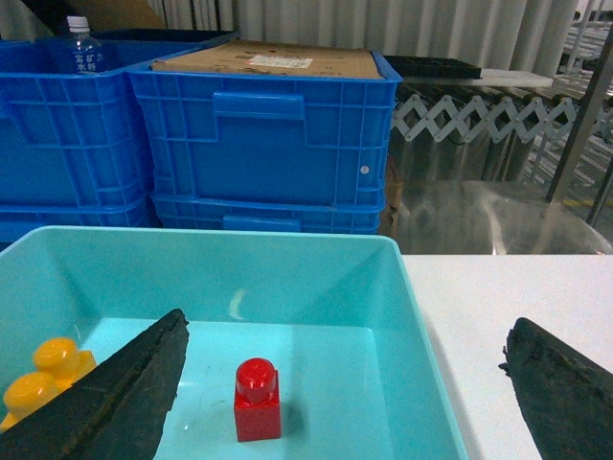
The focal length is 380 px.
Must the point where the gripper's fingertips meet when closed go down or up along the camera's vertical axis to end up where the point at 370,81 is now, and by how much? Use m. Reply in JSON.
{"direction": "up", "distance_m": 0.199}

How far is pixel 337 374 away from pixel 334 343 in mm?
35

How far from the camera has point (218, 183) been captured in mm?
500

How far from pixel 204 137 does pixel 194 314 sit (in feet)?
0.73

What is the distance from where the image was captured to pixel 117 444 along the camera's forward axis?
72mm

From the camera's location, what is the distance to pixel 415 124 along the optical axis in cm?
121.5

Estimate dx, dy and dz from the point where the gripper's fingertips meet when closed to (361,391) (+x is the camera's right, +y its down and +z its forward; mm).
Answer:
(31, 103, 214)

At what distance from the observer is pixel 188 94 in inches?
17.46

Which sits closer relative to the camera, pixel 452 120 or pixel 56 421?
pixel 56 421

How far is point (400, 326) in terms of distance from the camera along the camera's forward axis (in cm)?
28.5

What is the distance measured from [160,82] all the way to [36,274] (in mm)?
247

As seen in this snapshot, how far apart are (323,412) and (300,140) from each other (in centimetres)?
30.6

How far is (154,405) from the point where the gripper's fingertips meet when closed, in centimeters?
4.9

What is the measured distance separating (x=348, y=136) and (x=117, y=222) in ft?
1.03

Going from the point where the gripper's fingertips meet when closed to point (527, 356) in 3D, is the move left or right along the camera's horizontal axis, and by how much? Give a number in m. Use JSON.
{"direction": "right", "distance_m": 0.043}

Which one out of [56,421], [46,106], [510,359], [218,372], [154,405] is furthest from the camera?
[46,106]

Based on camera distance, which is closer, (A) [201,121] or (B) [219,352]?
(B) [219,352]

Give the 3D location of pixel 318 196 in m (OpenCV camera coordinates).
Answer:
(0.007, -0.055, 0.503)

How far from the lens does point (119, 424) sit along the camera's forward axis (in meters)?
0.07

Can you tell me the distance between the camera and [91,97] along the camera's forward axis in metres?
0.41

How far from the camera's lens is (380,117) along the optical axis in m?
0.45

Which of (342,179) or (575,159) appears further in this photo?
(575,159)

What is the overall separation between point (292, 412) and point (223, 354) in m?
0.09

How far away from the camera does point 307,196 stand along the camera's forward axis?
503 mm

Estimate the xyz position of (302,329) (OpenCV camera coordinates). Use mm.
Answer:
(-11, 88, 373)

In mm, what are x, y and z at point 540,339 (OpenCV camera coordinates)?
(53, 23, 88)

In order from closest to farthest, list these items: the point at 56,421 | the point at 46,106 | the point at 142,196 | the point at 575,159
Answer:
1. the point at 56,421
2. the point at 46,106
3. the point at 142,196
4. the point at 575,159
